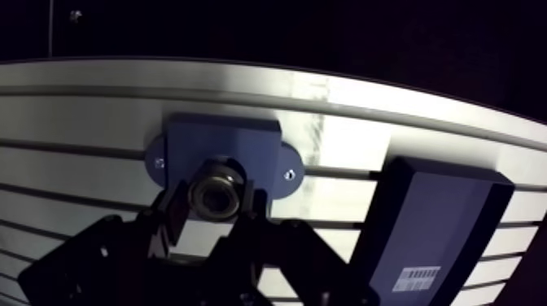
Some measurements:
Give me the range from the camera to the spot at pixel x=487, y=283. Answer in a sentence.
It's about 0.330 m away.

What's the depth to the spot at pixel x=461, y=71? Answer in a sentence.
It's roughly 1.084 m from the lens.

Which has more distance from the camera: the spot at pixel x=487, y=166 or the spot at pixel x=369, y=81? Answer in a sentence.
It's the spot at pixel x=487, y=166.

From this vantage point, how far off is the spot at pixel x=195, y=121? Answer in a sentence.
I'd estimate 0.199 m.

What depth does the camera see the spot at pixel x=433, y=39 at? Tell me briefly.
1.025 m from the camera.

